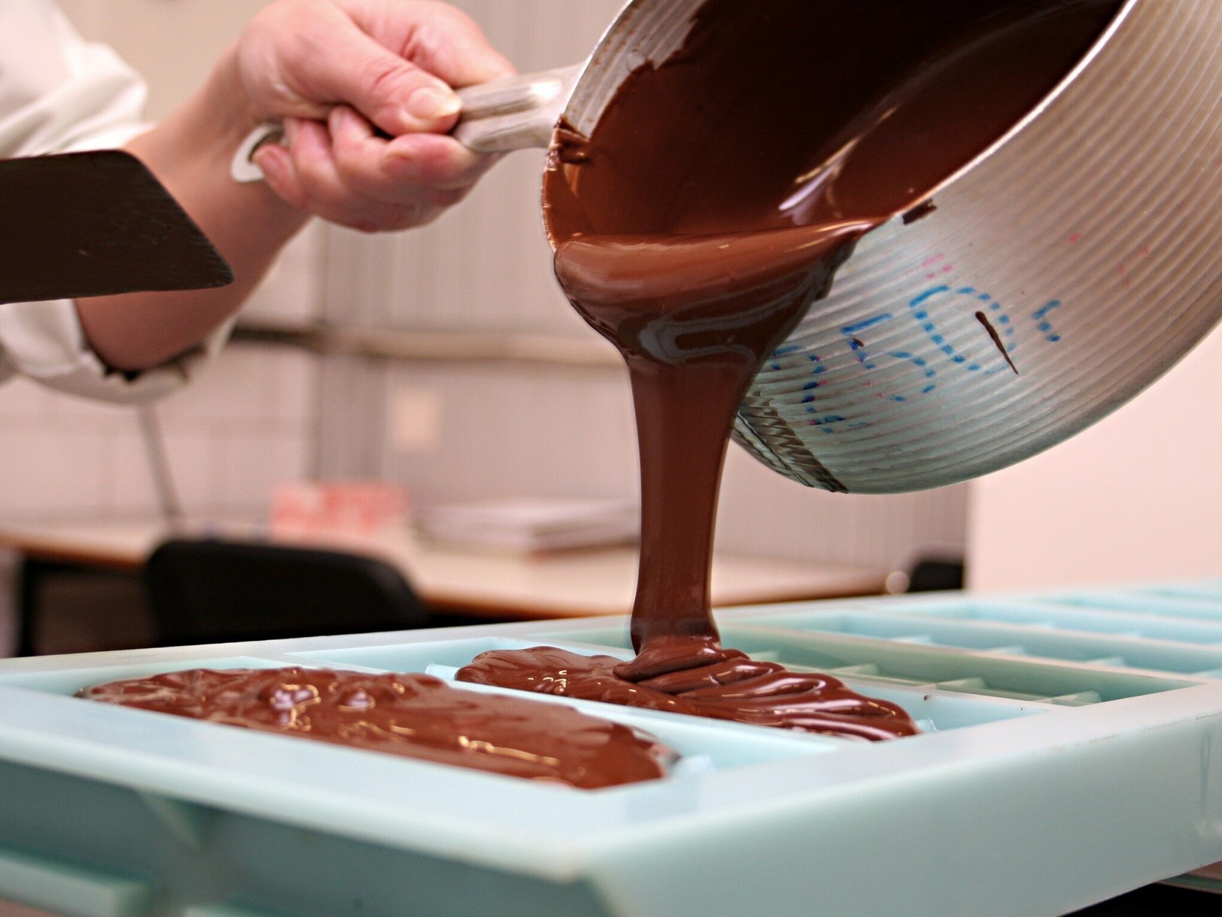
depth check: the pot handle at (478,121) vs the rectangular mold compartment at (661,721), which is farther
The pot handle.

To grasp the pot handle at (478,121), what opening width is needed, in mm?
28 mm.

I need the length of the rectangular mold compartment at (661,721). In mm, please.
283 mm.

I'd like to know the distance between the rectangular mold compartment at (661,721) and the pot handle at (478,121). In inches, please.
15 in.

